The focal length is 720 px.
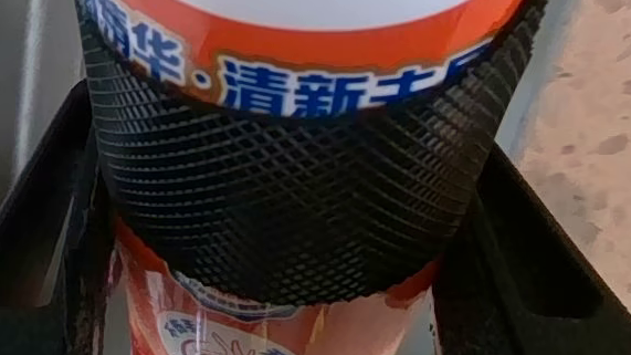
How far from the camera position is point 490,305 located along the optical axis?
93mm

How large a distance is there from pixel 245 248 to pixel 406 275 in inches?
0.92

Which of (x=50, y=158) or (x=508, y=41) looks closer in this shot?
(x=508, y=41)

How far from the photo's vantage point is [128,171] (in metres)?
0.09

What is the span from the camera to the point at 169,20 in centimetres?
6.5

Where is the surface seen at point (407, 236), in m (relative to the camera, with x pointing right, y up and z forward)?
(0.010, -0.007, 0.089)

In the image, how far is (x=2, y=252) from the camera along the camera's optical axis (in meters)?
0.09

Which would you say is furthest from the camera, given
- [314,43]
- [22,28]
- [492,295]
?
[22,28]

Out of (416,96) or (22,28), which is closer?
(416,96)

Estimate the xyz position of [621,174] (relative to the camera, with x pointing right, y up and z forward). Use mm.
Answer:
(54, 1, 140)

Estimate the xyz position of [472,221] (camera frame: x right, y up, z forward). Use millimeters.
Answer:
(21, -6, 104)

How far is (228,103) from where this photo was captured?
0.229 ft

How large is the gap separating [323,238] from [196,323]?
2.7 centimetres

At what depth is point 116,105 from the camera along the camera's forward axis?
0.08 metres

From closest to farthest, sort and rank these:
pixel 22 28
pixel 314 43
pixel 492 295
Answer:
pixel 314 43 < pixel 492 295 < pixel 22 28

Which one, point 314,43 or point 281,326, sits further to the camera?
point 281,326

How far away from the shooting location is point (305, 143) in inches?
2.85

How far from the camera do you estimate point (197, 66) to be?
6.8 cm

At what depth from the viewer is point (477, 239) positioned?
0.10m

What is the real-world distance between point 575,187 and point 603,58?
0.96 inches

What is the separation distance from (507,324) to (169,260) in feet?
0.14

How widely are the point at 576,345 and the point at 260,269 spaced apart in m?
0.04
